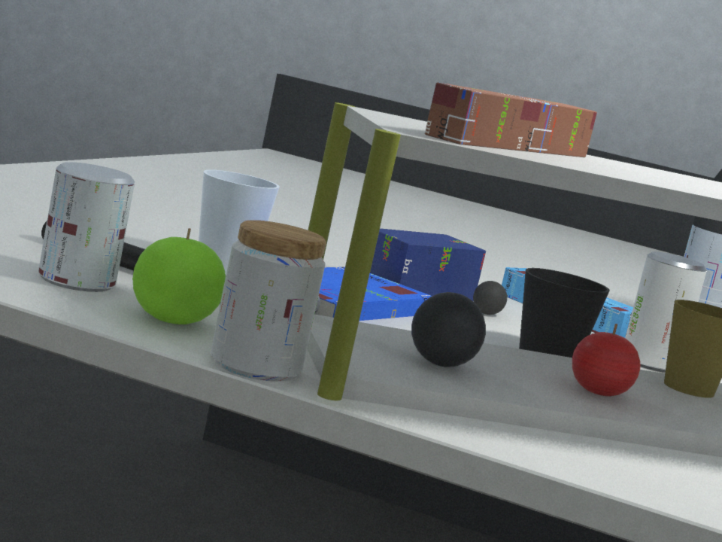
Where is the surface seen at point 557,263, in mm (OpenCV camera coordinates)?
(306, -11, 2015)

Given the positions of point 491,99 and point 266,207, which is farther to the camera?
point 266,207

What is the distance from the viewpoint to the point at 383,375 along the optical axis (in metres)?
1.09

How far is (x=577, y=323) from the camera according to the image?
1.33 metres

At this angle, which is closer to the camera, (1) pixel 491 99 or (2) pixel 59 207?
(1) pixel 491 99

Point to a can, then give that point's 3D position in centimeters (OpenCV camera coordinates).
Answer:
(86, 226), at (-25.4, -4.1, 120.1)

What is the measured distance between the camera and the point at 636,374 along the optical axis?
1170mm

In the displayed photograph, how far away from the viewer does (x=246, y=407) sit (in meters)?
1.06

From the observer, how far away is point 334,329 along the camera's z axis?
1043 mm

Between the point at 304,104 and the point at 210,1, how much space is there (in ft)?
3.96

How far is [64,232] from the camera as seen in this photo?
1.20 metres

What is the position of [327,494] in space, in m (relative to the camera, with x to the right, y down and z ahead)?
(-0.068, 0.457, 2.652)

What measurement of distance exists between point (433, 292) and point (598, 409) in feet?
1.39

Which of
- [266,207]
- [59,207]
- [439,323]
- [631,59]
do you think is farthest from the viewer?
[631,59]

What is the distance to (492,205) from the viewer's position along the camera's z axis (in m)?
2.54

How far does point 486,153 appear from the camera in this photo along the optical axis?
1.04 metres

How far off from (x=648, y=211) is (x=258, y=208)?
125.0cm

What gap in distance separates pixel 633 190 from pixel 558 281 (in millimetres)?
341
